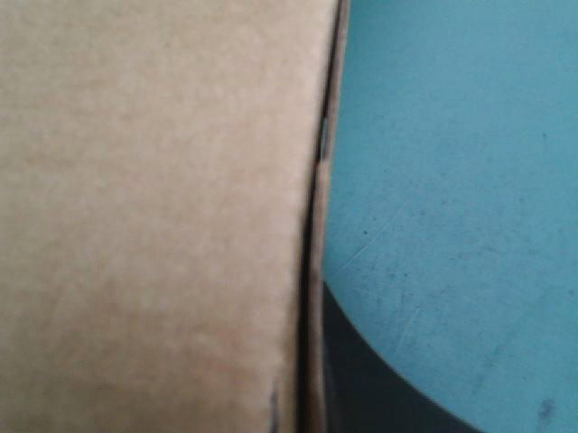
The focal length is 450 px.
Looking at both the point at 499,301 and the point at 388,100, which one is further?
the point at 388,100

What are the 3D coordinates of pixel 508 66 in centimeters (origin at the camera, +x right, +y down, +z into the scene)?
(13.6, -8.0, 27.8)

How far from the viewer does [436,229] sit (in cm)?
25.0

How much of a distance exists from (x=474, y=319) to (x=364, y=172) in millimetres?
99

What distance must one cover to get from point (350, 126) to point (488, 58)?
0.097 meters

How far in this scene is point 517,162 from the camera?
10.14 inches

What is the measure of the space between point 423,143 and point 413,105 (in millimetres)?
27

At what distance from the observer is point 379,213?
25.7cm

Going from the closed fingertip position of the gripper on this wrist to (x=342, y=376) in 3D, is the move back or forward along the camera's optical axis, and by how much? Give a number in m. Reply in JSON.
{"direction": "back", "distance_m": 0.047}

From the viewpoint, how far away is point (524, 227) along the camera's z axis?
0.245 metres

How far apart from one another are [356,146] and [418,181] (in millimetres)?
42

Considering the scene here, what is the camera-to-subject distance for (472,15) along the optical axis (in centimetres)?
29.3

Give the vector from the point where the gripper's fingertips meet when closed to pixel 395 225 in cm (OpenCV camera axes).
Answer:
(6.0, -1.5, 13.1)

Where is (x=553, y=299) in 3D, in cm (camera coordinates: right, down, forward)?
(13.7, 5.4, 23.2)

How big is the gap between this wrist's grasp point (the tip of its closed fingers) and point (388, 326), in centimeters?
13.0

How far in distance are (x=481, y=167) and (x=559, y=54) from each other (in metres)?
0.091

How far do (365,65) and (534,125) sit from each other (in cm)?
10.7

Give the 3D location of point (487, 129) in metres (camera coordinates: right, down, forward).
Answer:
(0.118, -0.039, 0.266)

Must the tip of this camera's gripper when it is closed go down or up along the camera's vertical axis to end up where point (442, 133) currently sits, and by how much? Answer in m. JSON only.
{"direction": "up", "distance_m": 0.070}

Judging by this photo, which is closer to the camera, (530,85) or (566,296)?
(566,296)

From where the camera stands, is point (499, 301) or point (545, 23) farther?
point (545, 23)

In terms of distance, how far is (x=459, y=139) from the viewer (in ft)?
0.873

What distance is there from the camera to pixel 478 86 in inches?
10.88

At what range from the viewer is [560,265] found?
0.777 ft

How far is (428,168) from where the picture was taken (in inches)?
10.33
